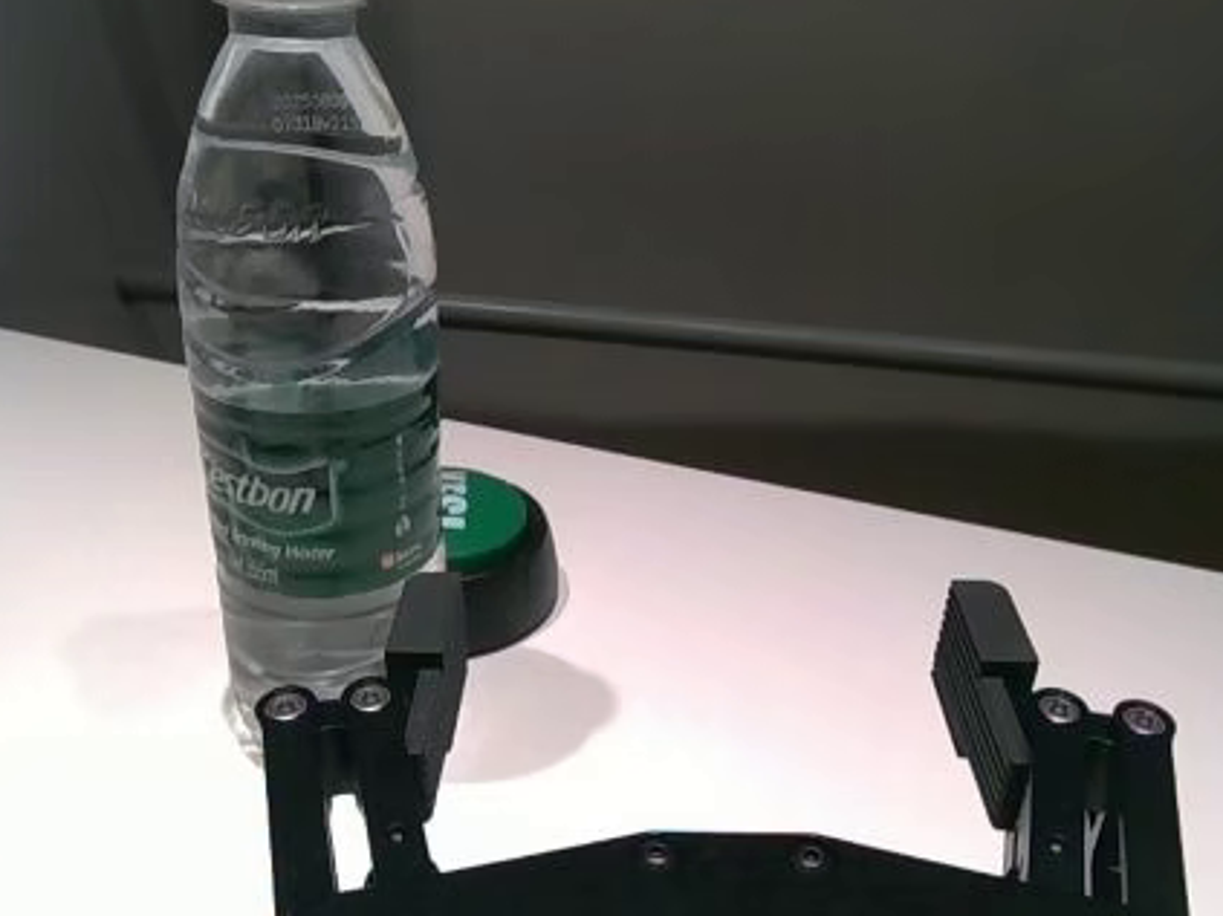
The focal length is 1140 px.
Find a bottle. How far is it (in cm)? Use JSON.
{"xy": [305, 212], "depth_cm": 24.5}
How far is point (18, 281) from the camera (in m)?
0.659
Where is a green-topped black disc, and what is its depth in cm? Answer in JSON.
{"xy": [495, 530], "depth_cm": 38.8}
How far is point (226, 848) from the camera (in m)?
0.298
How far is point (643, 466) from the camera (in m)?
0.503
